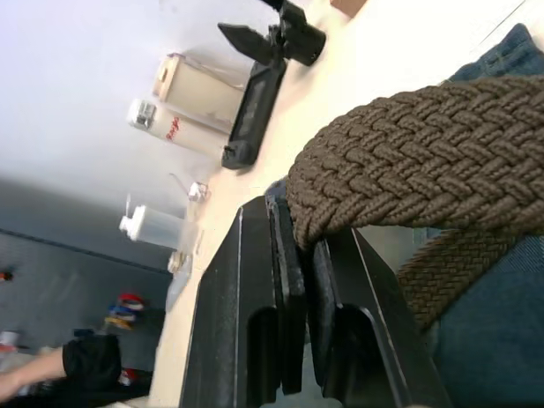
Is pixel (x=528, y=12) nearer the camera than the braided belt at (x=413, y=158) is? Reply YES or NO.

NO

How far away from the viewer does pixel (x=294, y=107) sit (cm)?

51.2 cm or so.

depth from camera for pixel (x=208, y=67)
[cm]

Estimated at 67.5 cm.

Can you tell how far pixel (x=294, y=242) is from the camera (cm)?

About 6.8 cm from the camera.

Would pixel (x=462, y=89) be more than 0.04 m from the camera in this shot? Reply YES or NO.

YES

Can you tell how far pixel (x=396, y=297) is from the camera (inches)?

2.4 in.

